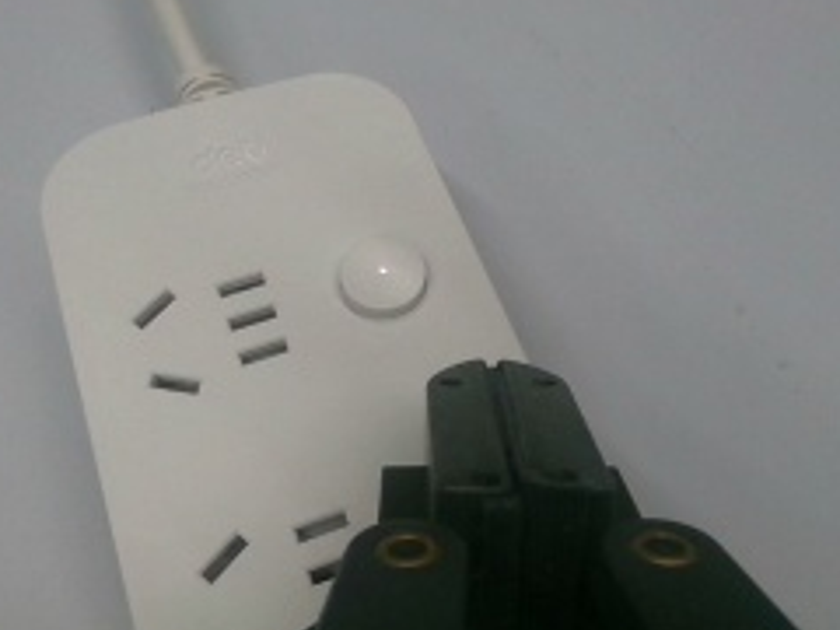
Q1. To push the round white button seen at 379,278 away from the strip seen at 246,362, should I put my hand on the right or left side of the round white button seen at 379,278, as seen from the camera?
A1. left

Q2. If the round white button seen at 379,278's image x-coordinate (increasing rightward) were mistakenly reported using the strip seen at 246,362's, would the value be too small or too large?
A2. too small

